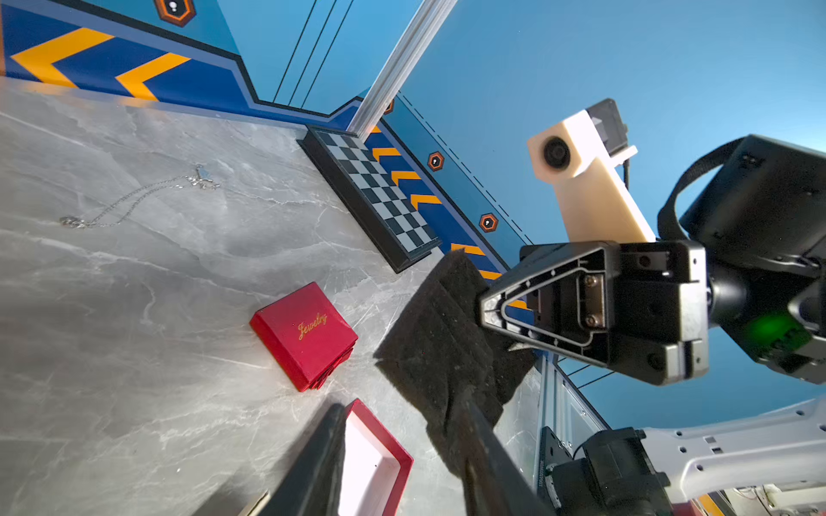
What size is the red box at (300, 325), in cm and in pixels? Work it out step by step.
Physical size ≈ 8.9 cm
Edges: (280, 299), (332, 369)
Size in the image = √((332 - 280)² + (369 - 299)²) = 87 px
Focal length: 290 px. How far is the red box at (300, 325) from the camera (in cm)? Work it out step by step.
Distance from the camera = focal length × physical size / size in the image = 290 × 8.9 / 87 = 29.7 cm
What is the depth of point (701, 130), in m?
0.51
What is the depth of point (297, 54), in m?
0.53
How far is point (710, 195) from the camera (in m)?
0.19
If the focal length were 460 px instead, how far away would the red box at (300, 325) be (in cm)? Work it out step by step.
Distance from the camera = focal length × physical size / size in the image = 460 × 8.9 / 87 = 47.1 cm
